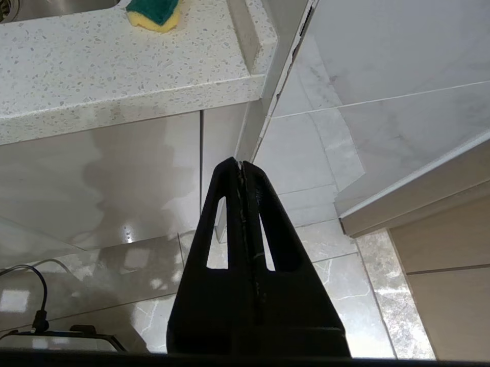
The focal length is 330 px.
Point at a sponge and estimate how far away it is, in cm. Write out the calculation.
Position in the image: (160, 16)
Edges: (128, 16), (179, 16)
Size in the image = 179 - 128 = 51 px
True size ≈ 4.4 cm
Depth = focal length · true size / size in the image = 330 · 4.4 / 51 = 28.5 cm
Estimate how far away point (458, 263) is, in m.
0.736
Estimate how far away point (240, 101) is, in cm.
30.4
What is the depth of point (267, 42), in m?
0.237
